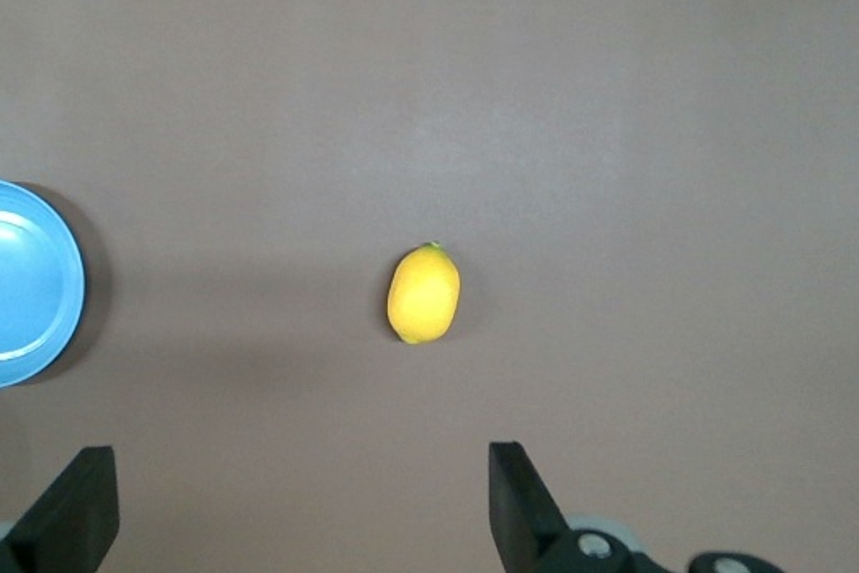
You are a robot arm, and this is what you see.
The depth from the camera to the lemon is 54.2 cm.
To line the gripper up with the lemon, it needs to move 8.1 cm right.
